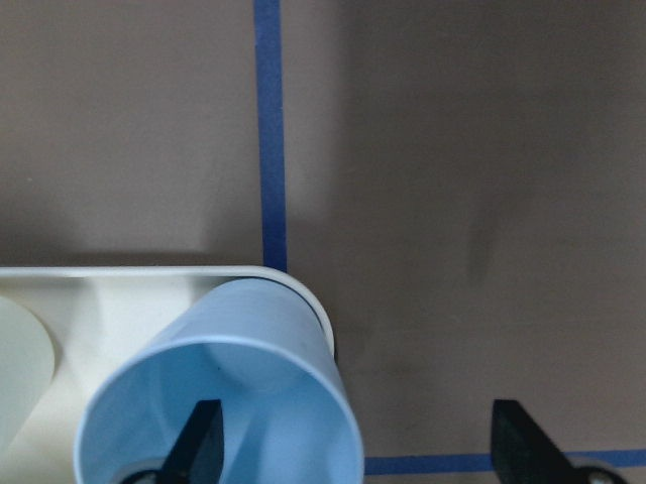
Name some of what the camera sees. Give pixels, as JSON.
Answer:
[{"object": "cup", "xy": [236, 349]}]

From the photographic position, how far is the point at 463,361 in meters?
0.214

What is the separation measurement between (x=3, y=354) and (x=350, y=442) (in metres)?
0.127

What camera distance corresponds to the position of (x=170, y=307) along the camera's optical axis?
0.656 feet

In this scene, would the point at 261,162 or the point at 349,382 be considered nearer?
the point at 261,162

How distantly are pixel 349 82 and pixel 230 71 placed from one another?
46 mm

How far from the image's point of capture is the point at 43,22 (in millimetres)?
175

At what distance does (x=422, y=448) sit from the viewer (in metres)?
0.224

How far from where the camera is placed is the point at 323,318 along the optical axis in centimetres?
19.6

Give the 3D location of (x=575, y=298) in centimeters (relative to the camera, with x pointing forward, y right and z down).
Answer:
(20.8, 11.2, 2.4)

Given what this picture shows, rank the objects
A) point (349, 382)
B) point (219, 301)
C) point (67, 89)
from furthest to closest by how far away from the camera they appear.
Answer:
point (349, 382) > point (67, 89) > point (219, 301)

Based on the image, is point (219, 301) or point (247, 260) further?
point (247, 260)

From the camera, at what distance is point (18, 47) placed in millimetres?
176

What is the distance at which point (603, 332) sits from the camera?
0.213 meters

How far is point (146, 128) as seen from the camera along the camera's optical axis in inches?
7.27

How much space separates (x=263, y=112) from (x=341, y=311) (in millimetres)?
90

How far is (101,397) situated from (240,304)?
0.158ft

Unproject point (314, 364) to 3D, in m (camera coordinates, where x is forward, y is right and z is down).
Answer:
(0.125, -0.003, 0.032)
